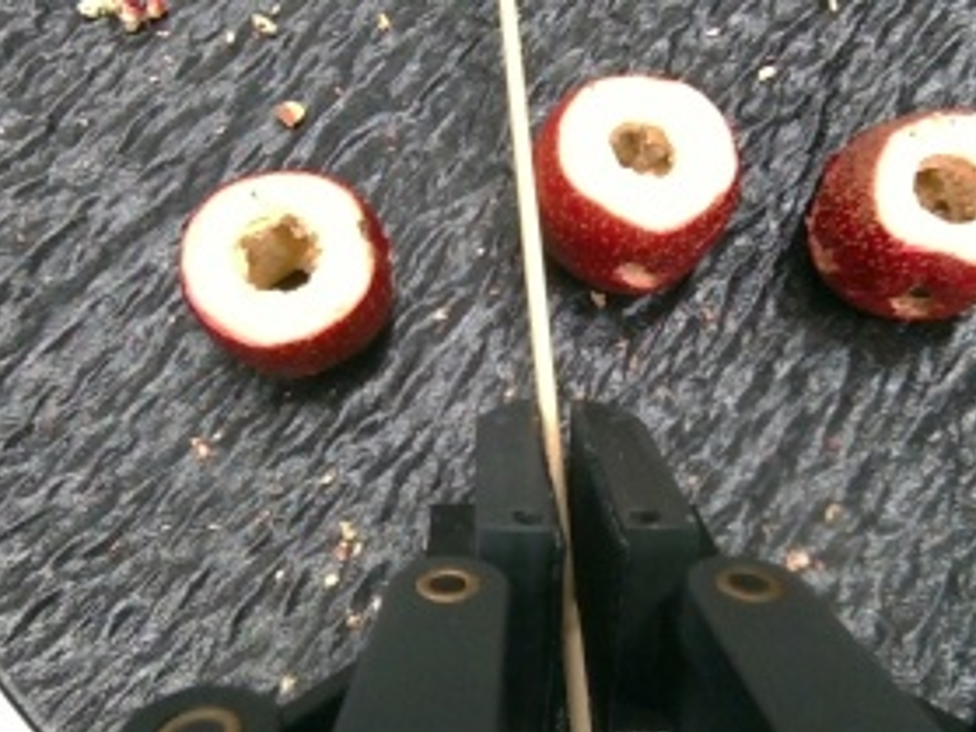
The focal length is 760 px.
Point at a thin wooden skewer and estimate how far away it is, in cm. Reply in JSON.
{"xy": [554, 460], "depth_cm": 9.2}
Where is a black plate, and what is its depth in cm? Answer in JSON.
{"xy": [974, 457], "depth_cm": 11.5}
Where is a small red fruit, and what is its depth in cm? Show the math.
Pixel: (288, 271)
Edge pixels: (183, 274), (390, 274)
Apparent size = 390 - 183 = 207 px
True size: about 2.8 cm
Distance from the camera = focal length * true size / apparent size = 760 * 2.8 / 207 = 10.3 cm
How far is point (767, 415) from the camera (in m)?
0.12
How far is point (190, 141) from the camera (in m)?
0.12
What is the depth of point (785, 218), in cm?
12.6
